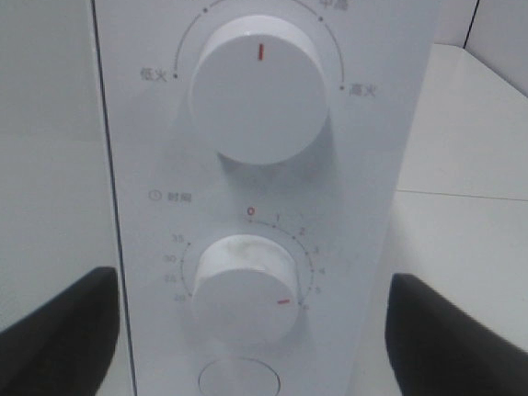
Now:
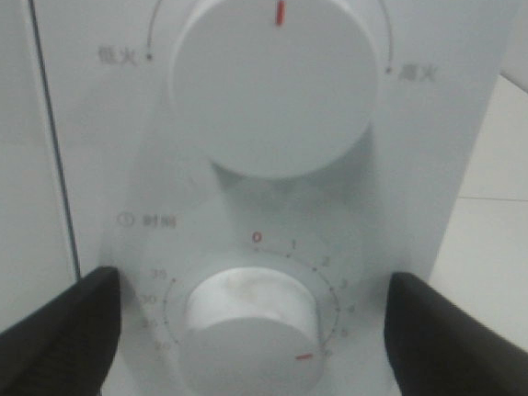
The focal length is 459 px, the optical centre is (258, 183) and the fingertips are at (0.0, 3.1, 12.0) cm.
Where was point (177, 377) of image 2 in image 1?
[190, 322]
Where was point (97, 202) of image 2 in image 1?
[136, 182]
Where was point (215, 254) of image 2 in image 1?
[220, 224]
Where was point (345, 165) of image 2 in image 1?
[313, 158]
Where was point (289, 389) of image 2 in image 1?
[273, 327]
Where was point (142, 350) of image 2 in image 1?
[163, 300]
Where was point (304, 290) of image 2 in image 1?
[286, 254]
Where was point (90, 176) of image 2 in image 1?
[131, 163]
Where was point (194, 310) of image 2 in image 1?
[203, 265]
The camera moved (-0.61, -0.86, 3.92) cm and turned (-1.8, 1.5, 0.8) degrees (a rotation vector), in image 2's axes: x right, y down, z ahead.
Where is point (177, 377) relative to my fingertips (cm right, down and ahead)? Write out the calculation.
In image 1: (190, 322)
Lens distortion: small
Without the rotation = (190, 322) rotated by (1.8, -1.5, -0.8) degrees = (180, 308)
Parallax in y = 308 - 377 = -69 px
Pixels from centre = 308 - 183 = 125 px
Depth = (focal length * move down - pixels from centre * move ahead) / parallax = (459 * (-0.86) - 125 * 3.92) / (-69) = (-394.74 - 490) / (-69) = -884.74 / (-69) = 12.8 cm
Right of the camera = (x - centre x) * depth / focal length = (177 - 258) * 12.8 / 459 = -2.3 cm
Down from the camera = (y - centre y) * depth / focal length = (377 - 183) * 12.8 / 459 = 5.4 cm
From the fingertips = (right, down, depth) - fingertips = (-2.3, 5.4, 12.8) - (0.0, 3.1, 12.0) = (-2.3, 2.3, 0.8) cm
Between the fingers? no
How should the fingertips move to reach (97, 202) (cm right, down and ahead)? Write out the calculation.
In image 1: (136, 182)
Lens distortion: small
Without the rotation = (136, 182) rotated by (1.8, -1.5, -0.8) degrees = (123, 169)
Parallax in y = 169 - 202 = -33 px
Pixels from centre = 169 - 183 = -14 px
Depth = (focal length * move down - pixels from centre * move ahead) / parallax = (459 * (-0.86) - (-14) * 3.92) / (-33) = (-394.74 - (-54.88)) / (-33) = -339.86 / (-33) = 10.3 cm
Right of the camera = (x - centre x) * depth / focal length = (97 - 258) * 10.3 / 459 = -3.6 cm
Down from the camera = (y - centre y) * depth / focal length = (202 - 183) * 10.3 / 459 = 0.4 cm
From the fingertips = (right, down, depth) - fingertips = (-3.6, 0.4, 10.3) - (0.0, 3.1, 12.0) = (-3.6, -2.7, -1.7) cm
Between the fingers? no
